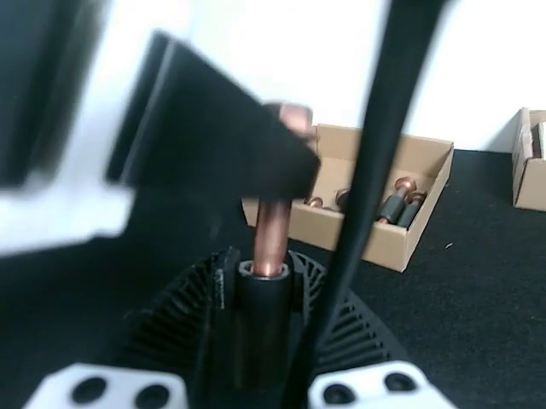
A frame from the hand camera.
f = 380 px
[request] In the actual world, pixel 326,16 is how far from pixel 332,116 in millimetres? Leave out the unit.
[reply] 115
[request] Need the closer of pixel 24,322 and pixel 326,16 to the camera.
[reply] pixel 24,322
[request] What's the range from the camera to pixel 518,243 in millimetres? Leave out the unit.
[reply] 307
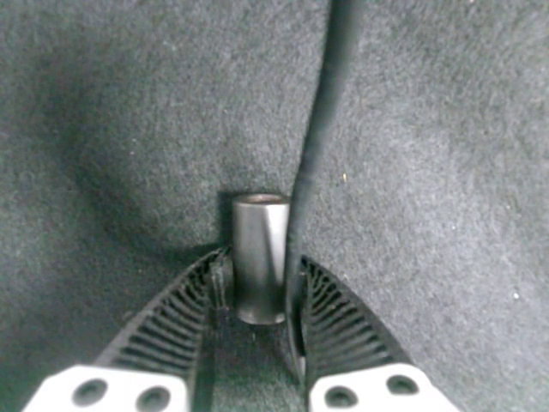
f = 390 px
[request] In the actual world, pixel 282,136 is how far from pixel 195,360 in millimetres? Leave out the unit.
[reply] 84
[request] Need the closer of pixel 267,202 and pixel 378,227 to the camera.
[reply] pixel 267,202
[request] What's the range from the camera to pixel 86,277 in millimetres? Leave out the unit.
[reply] 147
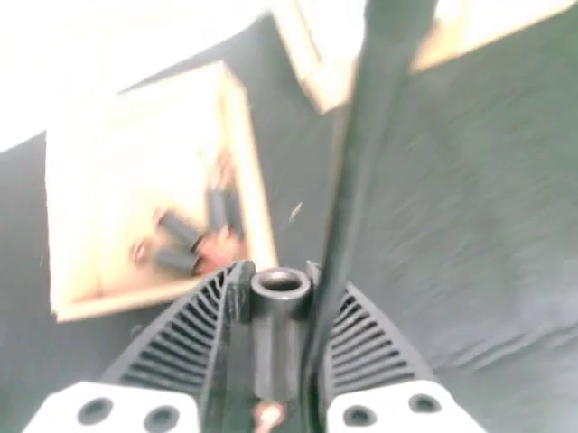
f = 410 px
[request] In the actual world, pixel 507,370 is how far from pixel 71,170 in millimetres? Leave out the unit.
[reply] 340
[request] Need the closer of pixel 416,366 and pixel 507,370 to the camera.
[reply] pixel 416,366
[request] What's the range from the camera to pixel 517,170 in millimetres? Leave out the unit.
[reply] 250
